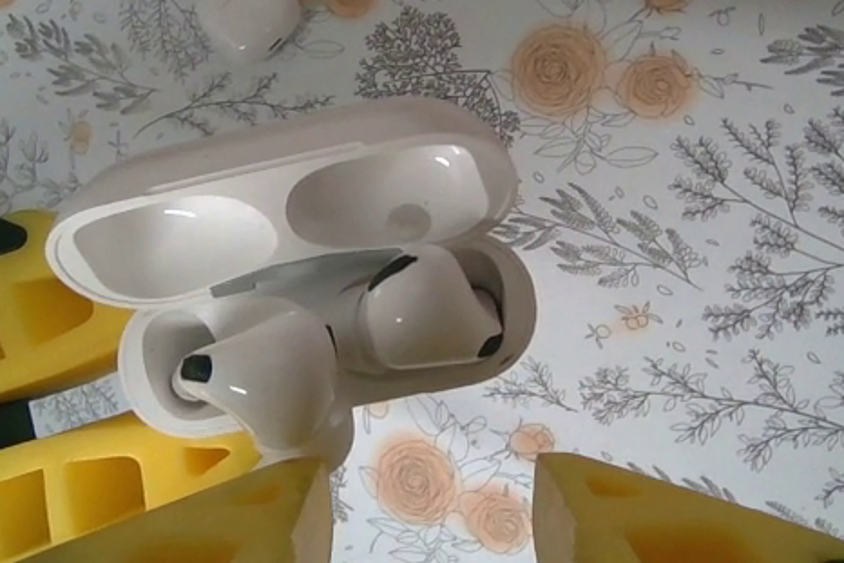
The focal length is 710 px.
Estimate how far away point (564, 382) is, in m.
0.304
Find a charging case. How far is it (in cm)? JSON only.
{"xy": [207, 229], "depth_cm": 8.8}
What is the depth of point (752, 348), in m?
0.282
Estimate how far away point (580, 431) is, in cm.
30.1
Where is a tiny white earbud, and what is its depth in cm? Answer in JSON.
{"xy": [247, 9], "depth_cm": 32.7}
